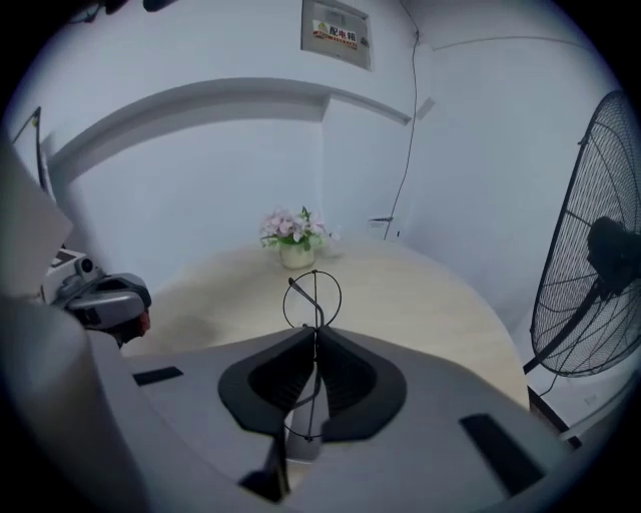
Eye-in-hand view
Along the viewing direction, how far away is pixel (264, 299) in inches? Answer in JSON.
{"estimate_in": 13.8}

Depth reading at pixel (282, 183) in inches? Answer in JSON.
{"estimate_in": 33.7}

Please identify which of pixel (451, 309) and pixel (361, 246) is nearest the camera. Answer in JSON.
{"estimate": "pixel (451, 309)"}

